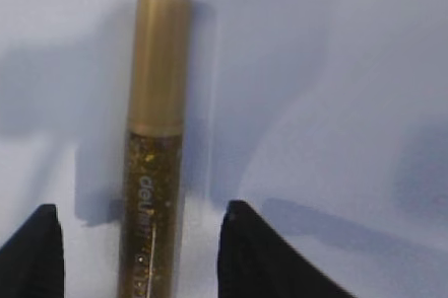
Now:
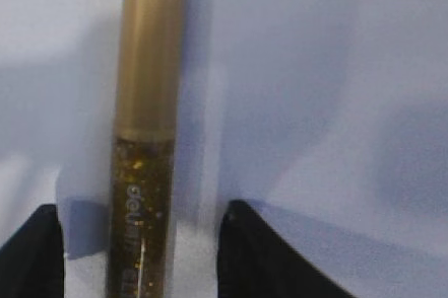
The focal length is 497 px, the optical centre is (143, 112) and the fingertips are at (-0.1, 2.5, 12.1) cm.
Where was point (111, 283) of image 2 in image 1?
[123, 268]
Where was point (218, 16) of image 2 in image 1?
[221, 24]
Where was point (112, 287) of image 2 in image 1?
[124, 271]
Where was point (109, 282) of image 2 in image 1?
[122, 266]
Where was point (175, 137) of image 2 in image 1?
[182, 132]
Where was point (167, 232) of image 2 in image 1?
[175, 220]
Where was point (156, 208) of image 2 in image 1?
[165, 197]
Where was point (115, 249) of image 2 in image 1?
[128, 235]
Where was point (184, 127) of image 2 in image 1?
[191, 123]
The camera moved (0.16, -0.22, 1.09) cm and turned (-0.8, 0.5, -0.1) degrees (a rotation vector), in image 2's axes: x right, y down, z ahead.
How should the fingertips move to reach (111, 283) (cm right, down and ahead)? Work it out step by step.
Same point in image 1: (123, 268)
Lens distortion: small
Without the rotation = (123, 268) rotated by (0.8, -0.5, 0.1) degrees = (118, 260)
Disparity in y = 260 - 283 = -23 px
Pixels from centre = 260 - 112 = 148 px
Depth = (focal length * move down - pixels from centre * move ahead) / disparity = (497 * (-0.22) - 148 * 1.09) / (-23) = (-109.34 - 161.32) / (-23) = -270.66 / (-23) = 11.8 cm
Right of the camera = (x - centre x) * depth / focal length = (111 - 143) * 11.8 / 497 = -0.8 cm
Down from the camera = (y - centre y) * depth / focal length = (283 - 112) * 11.8 / 497 = 4.1 cm
From the fingertips = (right, down, depth) - fingertips = (-0.8, 4.1, 11.8) - (-0.1, 2.5, 12.1) = (-0.7, 1.6, -0.3) cm
Between the fingers? maybe
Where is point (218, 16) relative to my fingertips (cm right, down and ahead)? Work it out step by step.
Same point in image 1: (221, 24)
Lens distortion: small
Without the rotation = (221, 24) rotated by (0.8, -0.5, 0.1) degrees = (217, 17)
Disparity in x = 217 - 218 = -1 px, too small to triangulate
Depth by eye ~ 11.0 cm
Right of the camera = (x - centre x) * depth / focal length = (218 - 143) * 11.0 / 497 = 1.7 cm
Down from the camera = (y - centre y) * depth / focal length = (16 - 112) * 11.0 / 497 = -2.1 cm
From the fingertips = (right, down, depth) - fingertips = (1.7, -2.1, 11.0) - (-0.1, 2.5, 12.1) = (1.8, -4.6, -1.1) cm
Between the fingers? no
